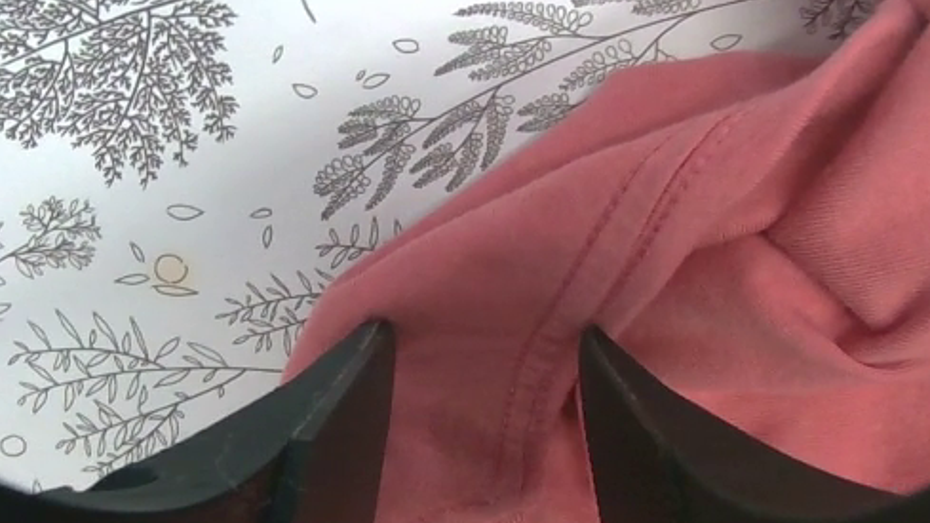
What's the left-right separation from the fingertips to the cloth at (851, 248)? Report lengths in millimeters.
Answer:
Right 61mm
what depth is the cloth at (851, 248) at
Report lengths in millimeters.
Answer:
Around 121mm
